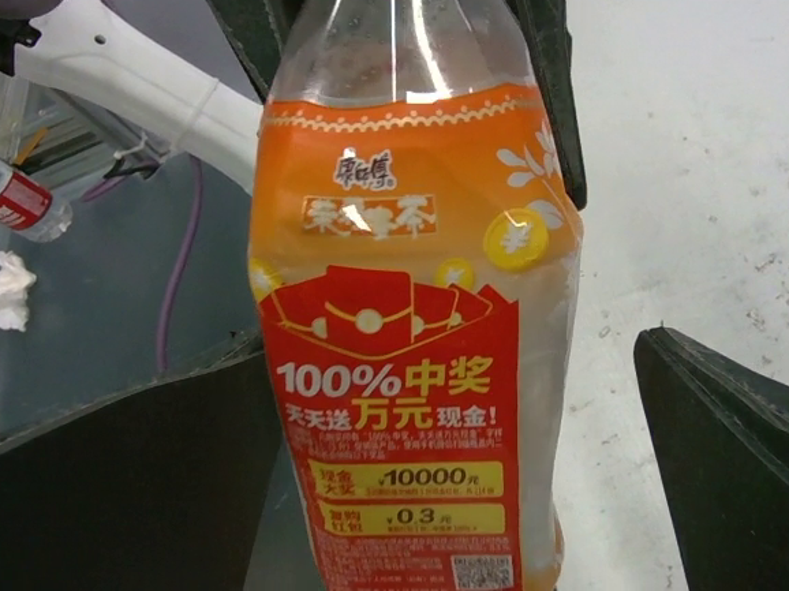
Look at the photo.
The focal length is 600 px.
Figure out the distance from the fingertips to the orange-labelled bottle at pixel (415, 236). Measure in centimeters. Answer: 5.7 centimeters
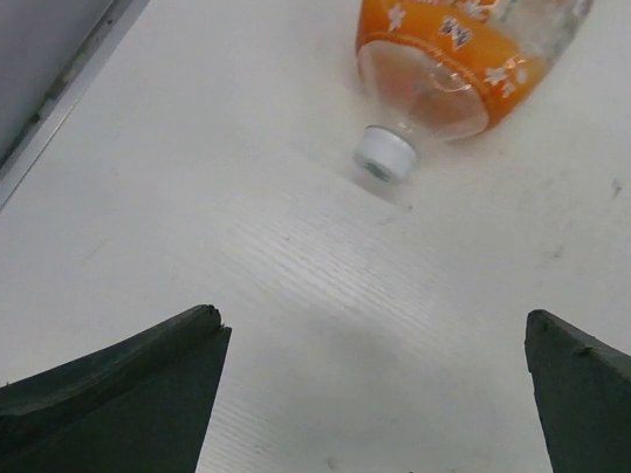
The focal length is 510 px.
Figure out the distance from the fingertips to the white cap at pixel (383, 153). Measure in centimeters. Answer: 12.4 centimeters
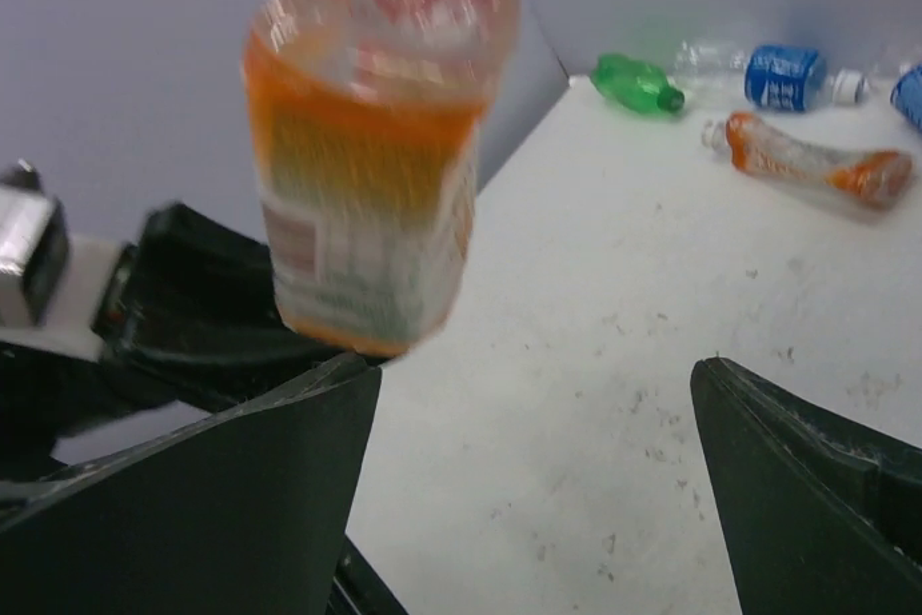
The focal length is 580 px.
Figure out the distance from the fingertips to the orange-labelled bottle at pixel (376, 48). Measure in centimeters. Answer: 9.3 centimeters
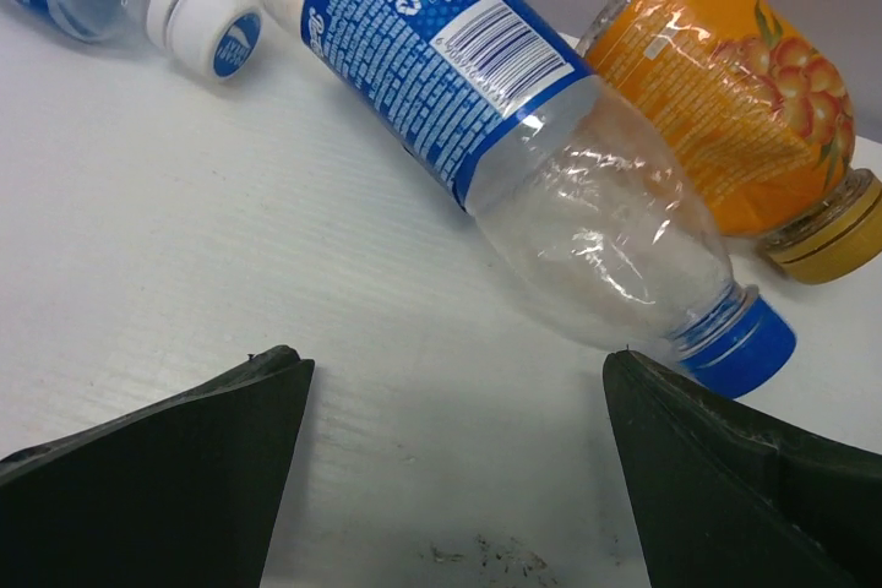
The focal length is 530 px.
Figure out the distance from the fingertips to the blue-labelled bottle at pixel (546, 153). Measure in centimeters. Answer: 6.0 centimeters
